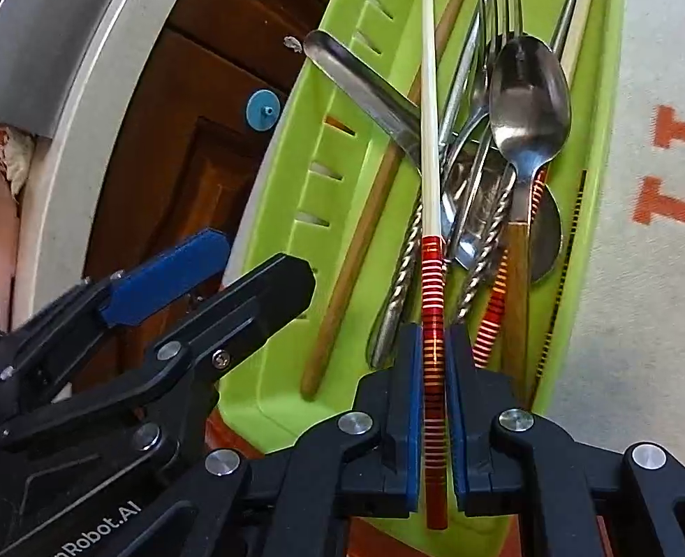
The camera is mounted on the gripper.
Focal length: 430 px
depth from camera for the spot at pixel (494, 250)
Measure in cm.
Answer: 13.3 cm.
need distance the spot at pixel (505, 309) to the spot at pixel (91, 346)
Measure in cm.
Answer: 15.4 cm.
Tell me the distance between the spot at pixel (494, 250) and the spot at pixel (218, 251). Measure in cm.
Answer: 11.0 cm.
I'm checking: the spot at pixel (505, 309) further than 6 cm from the camera? (yes/no)
Answer: Yes.
How far off is the spot at pixel (496, 75) from whoever took this picture? Measure in cm.
Answer: 12.0 cm.
